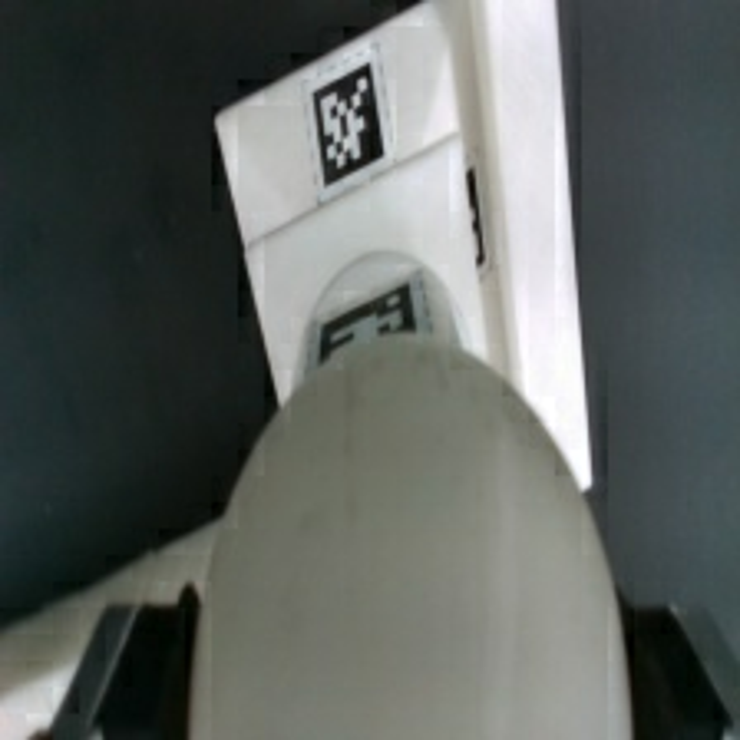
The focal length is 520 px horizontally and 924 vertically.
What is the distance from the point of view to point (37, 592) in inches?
8.66

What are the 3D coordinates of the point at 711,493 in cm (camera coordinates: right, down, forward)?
(14.6, 3.2, 22.7)

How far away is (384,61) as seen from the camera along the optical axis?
17.3cm

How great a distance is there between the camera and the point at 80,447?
0.680 ft

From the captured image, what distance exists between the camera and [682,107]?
19.1 cm

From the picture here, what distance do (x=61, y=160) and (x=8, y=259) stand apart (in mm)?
31

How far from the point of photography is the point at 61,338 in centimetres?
19.7

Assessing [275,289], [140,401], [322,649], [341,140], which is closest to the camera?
[322,649]

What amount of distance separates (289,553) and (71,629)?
0.182 m

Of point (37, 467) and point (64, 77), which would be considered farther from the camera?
point (37, 467)

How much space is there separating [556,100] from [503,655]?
0.405 feet

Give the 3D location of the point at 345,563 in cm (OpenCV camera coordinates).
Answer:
(-0.4, 1.5, 6.7)

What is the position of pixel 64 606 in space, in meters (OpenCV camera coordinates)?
(-0.129, 0.057, 0.217)

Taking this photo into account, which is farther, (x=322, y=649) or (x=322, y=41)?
(x=322, y=41)

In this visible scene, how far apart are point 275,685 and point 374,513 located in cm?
1.7

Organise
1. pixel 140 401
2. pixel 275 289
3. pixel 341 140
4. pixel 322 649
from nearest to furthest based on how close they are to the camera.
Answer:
pixel 322 649
pixel 275 289
pixel 341 140
pixel 140 401

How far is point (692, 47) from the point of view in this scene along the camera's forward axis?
7.36 inches

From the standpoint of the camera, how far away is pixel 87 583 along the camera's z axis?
220 millimetres

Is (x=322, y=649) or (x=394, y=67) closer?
(x=322, y=649)

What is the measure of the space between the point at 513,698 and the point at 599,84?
0.526 ft

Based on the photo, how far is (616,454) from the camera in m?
0.220

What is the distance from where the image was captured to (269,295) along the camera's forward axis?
136 millimetres

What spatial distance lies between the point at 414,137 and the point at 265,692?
0.129 metres
